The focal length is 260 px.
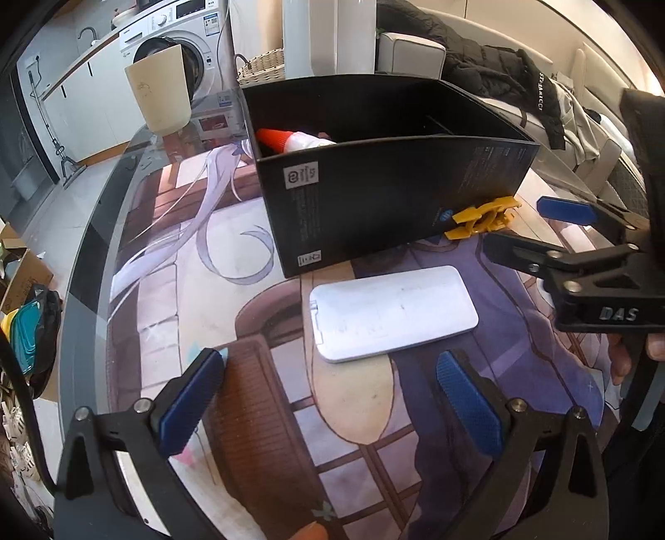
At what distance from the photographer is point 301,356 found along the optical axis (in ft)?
0.375

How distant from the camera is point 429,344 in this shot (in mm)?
117

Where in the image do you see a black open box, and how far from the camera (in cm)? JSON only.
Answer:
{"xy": [395, 183], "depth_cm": 10.5}

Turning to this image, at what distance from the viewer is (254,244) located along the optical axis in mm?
150

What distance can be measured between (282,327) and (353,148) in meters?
0.087

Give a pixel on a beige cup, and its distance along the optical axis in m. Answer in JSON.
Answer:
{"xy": [160, 96], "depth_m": 0.211}

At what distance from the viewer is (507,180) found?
129mm

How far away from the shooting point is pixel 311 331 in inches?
4.76

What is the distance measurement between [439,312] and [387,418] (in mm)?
57

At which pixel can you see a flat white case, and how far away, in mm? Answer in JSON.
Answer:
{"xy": [393, 314], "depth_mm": 118}

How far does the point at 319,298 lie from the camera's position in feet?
0.403

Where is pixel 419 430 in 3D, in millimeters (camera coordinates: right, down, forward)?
(39, 69, 94)

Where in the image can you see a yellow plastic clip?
(482,214)

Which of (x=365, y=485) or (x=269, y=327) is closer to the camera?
(x=365, y=485)

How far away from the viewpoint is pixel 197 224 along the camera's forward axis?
0.160m

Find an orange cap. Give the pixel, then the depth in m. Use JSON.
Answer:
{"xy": [274, 139], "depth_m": 0.150}

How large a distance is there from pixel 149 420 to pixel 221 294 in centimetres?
8.4

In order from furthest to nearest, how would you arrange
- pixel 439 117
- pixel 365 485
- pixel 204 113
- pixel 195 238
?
1. pixel 204 113
2. pixel 439 117
3. pixel 195 238
4. pixel 365 485

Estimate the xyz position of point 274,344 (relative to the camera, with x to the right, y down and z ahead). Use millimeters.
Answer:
(-27, 33, 117)

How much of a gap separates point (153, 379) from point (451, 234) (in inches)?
7.71

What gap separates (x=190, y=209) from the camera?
0.169 metres

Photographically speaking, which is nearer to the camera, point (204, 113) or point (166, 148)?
point (166, 148)
